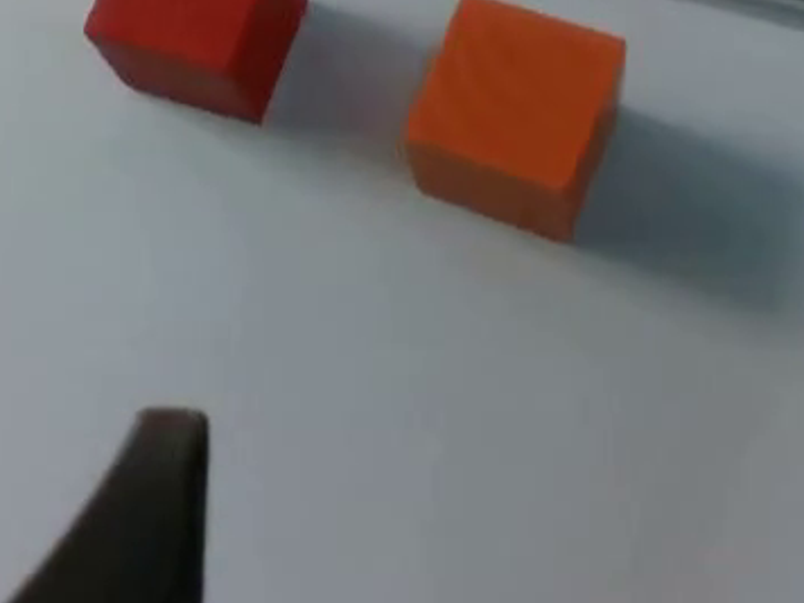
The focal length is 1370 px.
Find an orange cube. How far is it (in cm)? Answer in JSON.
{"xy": [513, 116], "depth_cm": 38.0}
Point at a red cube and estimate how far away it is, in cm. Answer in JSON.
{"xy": [202, 1], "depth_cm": 41.4}
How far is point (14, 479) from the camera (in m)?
0.429
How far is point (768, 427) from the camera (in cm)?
39.0
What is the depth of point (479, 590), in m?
0.391
